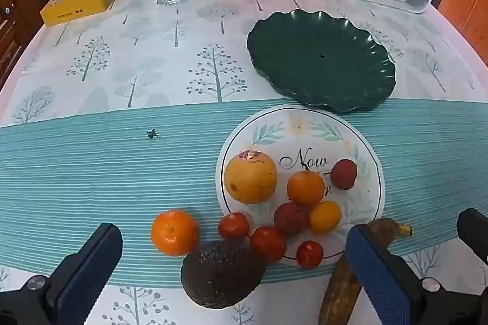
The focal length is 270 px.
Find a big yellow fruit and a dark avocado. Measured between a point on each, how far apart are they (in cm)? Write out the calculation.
Big yellow fruit: at (250, 178), depth ≈ 24.6 cm
Dark avocado: at (222, 274), depth ≈ 19.4 cm
Gap in the image plane ≈ 7.5 cm
Depth gap = 24.6 − 19.4 = 5.2 cm
Total distance = √(gap in the image plane² + depth gap²) = √(7.5² + 5.2²) = 9.1 cm
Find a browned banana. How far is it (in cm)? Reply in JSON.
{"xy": [340, 300], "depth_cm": 20.1}
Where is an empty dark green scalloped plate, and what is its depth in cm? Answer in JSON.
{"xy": [320, 60], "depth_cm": 39.3}
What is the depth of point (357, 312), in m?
0.22
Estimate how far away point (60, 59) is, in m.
0.43
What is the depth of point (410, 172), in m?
0.30
